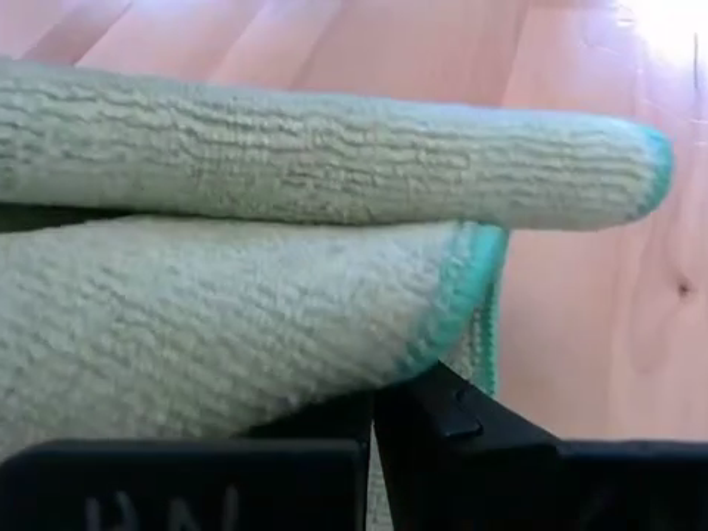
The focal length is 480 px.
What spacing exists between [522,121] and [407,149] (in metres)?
0.021

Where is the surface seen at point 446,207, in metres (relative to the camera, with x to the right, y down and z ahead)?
(0.015, -0.009, 0.079)

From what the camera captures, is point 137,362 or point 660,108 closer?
point 137,362

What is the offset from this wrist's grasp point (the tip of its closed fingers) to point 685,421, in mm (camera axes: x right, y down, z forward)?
(83, 21, 18)

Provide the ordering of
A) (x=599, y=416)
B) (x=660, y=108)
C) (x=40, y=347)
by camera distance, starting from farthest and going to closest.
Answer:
(x=660, y=108) > (x=599, y=416) > (x=40, y=347)

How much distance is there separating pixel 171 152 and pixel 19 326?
0.032 meters

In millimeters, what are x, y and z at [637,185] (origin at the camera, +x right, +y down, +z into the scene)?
(47, -13, 82)

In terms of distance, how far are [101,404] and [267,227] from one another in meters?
0.035

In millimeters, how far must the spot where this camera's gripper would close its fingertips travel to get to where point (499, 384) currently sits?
50

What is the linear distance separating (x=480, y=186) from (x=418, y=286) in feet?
0.068

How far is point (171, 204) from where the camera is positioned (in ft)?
0.244

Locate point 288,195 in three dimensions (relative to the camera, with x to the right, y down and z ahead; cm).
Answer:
(-1.0, -1.1, 7.5)

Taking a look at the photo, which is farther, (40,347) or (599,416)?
(599,416)

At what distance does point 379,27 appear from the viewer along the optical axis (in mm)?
250

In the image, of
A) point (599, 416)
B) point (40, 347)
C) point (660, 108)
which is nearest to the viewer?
point (40, 347)

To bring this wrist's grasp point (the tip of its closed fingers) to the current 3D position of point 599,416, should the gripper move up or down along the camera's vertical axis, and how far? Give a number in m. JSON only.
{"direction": "down", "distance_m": 0.021}

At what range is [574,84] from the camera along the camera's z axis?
0.674 ft

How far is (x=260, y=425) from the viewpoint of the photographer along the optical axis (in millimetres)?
66

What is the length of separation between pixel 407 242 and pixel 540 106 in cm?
15.5

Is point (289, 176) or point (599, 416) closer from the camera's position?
point (289, 176)

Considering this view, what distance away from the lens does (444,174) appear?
78mm

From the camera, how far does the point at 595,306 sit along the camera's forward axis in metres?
0.149

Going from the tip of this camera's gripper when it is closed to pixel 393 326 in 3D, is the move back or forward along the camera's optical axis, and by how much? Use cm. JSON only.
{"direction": "back", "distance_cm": 4.0}

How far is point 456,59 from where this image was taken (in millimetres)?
226

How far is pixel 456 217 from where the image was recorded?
0.263ft

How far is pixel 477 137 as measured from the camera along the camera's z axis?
0.079 meters

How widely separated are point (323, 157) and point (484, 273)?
0.102 ft
